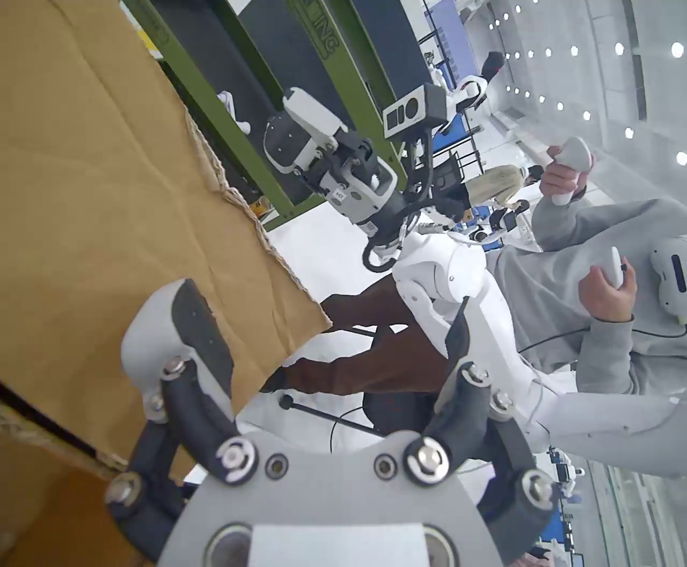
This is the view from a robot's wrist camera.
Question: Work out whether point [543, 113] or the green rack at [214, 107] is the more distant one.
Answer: point [543, 113]

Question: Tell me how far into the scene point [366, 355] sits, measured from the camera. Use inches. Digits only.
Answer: 33.6

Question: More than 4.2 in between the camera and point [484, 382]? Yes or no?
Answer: no

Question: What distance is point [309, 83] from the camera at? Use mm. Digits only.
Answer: 951

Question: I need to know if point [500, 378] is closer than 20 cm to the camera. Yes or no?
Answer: yes

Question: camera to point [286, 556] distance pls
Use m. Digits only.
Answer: 0.045

